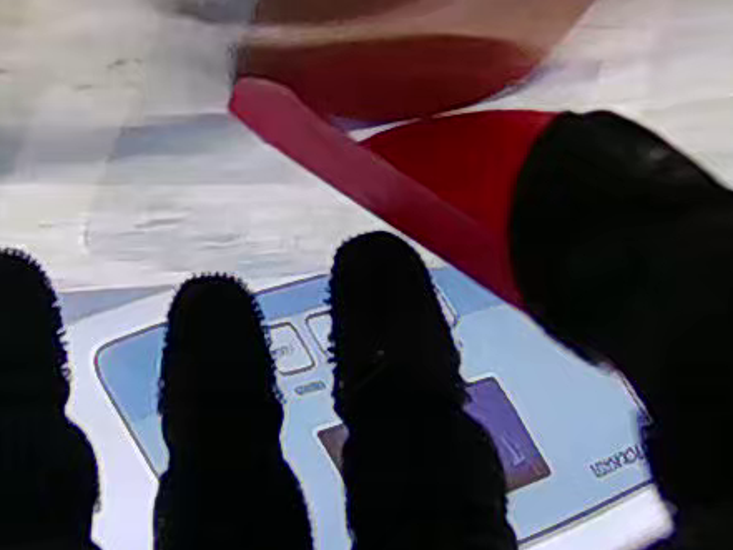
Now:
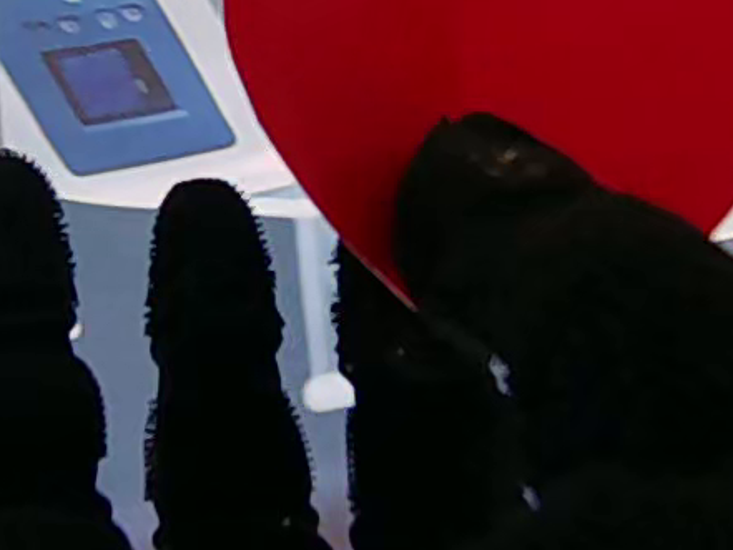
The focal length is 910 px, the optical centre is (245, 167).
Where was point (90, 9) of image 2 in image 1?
out of view
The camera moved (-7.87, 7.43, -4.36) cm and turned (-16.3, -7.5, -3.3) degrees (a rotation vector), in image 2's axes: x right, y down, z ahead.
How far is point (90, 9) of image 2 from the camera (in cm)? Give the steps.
In image 1: out of view, so can't triangulate
Depth by eye: about 43.6 cm
